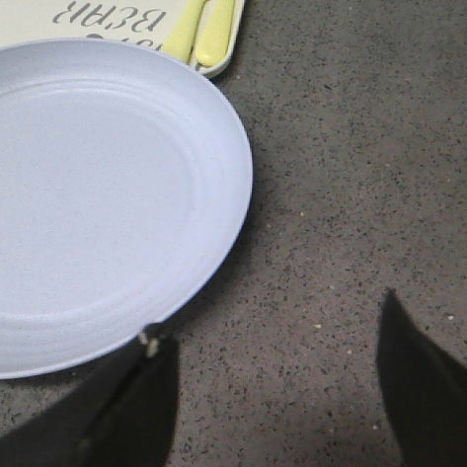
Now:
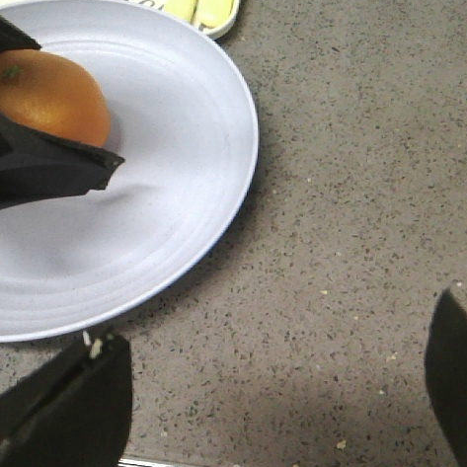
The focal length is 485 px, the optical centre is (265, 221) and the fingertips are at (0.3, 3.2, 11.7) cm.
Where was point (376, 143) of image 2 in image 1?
[368, 178]
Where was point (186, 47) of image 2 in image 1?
[182, 86]
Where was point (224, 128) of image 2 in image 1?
[220, 164]
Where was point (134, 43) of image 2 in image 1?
[132, 82]
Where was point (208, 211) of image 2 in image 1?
[204, 246]
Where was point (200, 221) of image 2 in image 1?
[196, 256]
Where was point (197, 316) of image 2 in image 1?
[192, 351]
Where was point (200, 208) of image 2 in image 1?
[196, 243]
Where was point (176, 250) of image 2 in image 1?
[171, 285]
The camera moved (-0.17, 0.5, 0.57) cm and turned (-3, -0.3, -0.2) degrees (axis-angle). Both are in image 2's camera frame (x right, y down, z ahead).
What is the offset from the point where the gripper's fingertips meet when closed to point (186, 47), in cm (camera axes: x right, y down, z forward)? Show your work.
Match in image 1: (182, 86)
Lens distortion: small
Without the rotation = (182, 86) rotated by (3, 0.3, 0.2) degrees = (184, 58)
Disparity in y = 58 − 47 = 11 px
Pixels from centre = 58 − 221 = -163 px
Depth = (focal length × move down − pixels from centre × move ahead) ÷ disparity = (485 × 0.5 − (-163) × 0.57) ÷ 11 = (242.5 − (-92.91)) ÷ 11 = 335.41 ÷ 11 = 30.5 cm
Right of the camera = (x − centre x) × depth ÷ focal length = (186 − 265) × 30.5 ÷ 485 = -5.0 cm
Down from the camera = (y − centre y) × depth ÷ focal length = (47 − 221) × 30.5 ÷ 485 = -10.9 cm
From the fingertips = (right, down, depth) − fingertips = (-5.0, -10.9, 30.5) − (0.3, 3.2, 11.7) = (-5.3, -14.1, 18.8) cm
Would the fingertips close on that exact spot? no
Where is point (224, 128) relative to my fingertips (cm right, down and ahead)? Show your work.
Match in image 1: (220, 164)
Lens distortion: small
Without the rotation = (220, 164) rotated by (3, 0.3, 0.2) degrees = (222, 138)
Disparity in y = 138 − 128 = 10 px
Pixels from centre = 138 − 221 = -83 px
Depth = (focal length × move down − pixels from centre × move ahead) ÷ disparity = (485 × 0.5 − (-83) × 0.57) ÷ 10 = (242.5 − (-47.31)) ÷ 10 = 289.81 ÷ 10 = 29.0 cm
Right of the camera = (x − centre x) × depth ÷ focal length = (224 − 265) × 29.0 ÷ 485 = -2.5 cm
Down from the camera = (y − centre y) × depth ÷ focal length = (128 − 221) × 29.0 ÷ 485 = -5.6 cm
From the fingertips = (right, down, depth) − fingertips = (-2.5, -5.6, 29.0) − (0.3, 3.2, 11.7) = (-2.8, -8.8, 17.3) cm
Would the fingertips close on that exact spot? no
